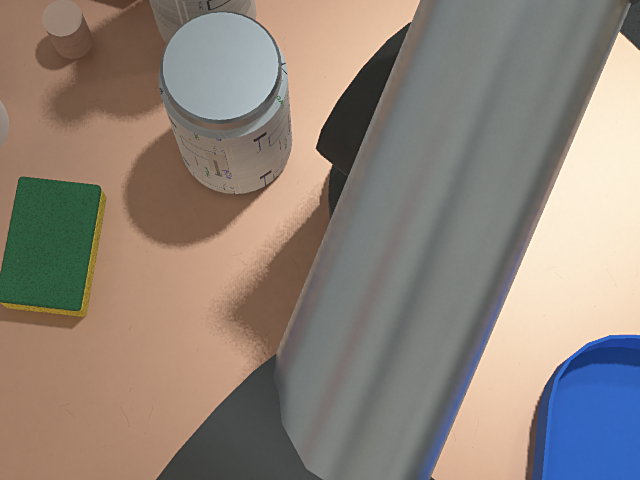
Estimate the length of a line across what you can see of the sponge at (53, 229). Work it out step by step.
Physical span ≈ 9.3 cm
Endpoints: (40, 311), (62, 181)
Span in the image = √((62 - 40)² + (311 - 181)²) = 132 px
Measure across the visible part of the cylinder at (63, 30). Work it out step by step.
Physical span ≈ 2.8 cm
Endpoints: (50, 37), (85, 20)
Span in the image = √((85 - 50)² + (37 - 20)²) = 39 px
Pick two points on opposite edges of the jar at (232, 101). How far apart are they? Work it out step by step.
Physical span ≈ 7.7 cm
Endpoints: (165, 106), (288, 98)
Span in the image = √((288 - 165)² + (106 - 98)²) = 123 px
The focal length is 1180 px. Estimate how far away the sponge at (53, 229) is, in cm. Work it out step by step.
Depth = focal length · physical span / span in the image = 1180 · 9.3 / 132 = 83.1 cm
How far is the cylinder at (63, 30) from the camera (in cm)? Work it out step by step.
Depth = focal length · physical span / span in the image = 1180 · 2.8 / 39 = 84.7 cm
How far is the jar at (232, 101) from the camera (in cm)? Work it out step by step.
Depth = focal length · physical span / span in the image = 1180 · 7.7 / 123 = 73.9 cm
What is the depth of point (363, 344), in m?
0.47
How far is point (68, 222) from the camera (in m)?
0.82
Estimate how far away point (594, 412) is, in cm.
81.3
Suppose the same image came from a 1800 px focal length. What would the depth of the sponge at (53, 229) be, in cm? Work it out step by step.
Depth = focal length · physical span / span in the image = 1800 · 9.3 / 132 = 126.8 cm
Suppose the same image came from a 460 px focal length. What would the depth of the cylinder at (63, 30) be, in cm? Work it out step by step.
Depth = focal length · physical span / span in the image = 460 · 2.8 / 39 = 33.0 cm
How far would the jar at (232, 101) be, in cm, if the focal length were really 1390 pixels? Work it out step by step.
Depth = focal length · physical span / span in the image = 1390 · 7.7 / 123 = 87.0 cm
